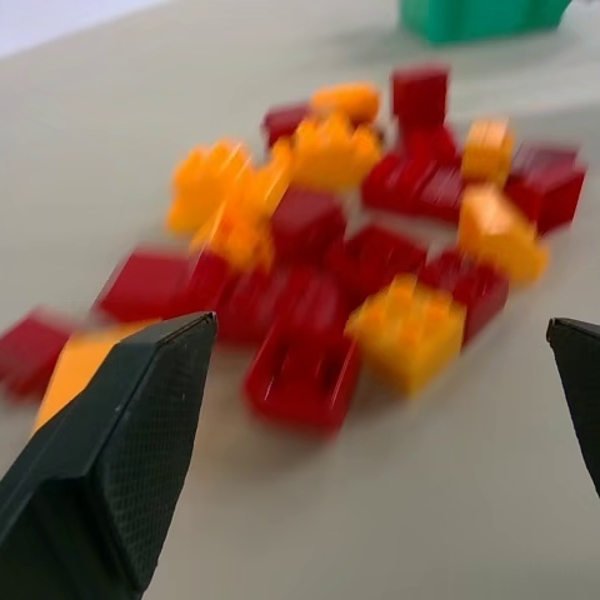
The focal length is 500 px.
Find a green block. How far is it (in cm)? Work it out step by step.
Pixel: (444, 21)
Opposite edges: (401, 21), (559, 21)
Span in pixels = 559 − 401 = 158 px
Actual span ≈ 15.8 cm
Depth = focal length × actual span ÷ span in pixels = 500 × 15.8 ÷ 158 = 50.0 cm
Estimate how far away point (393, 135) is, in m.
0.33
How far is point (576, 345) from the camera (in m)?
0.09
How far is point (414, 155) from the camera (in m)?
0.27
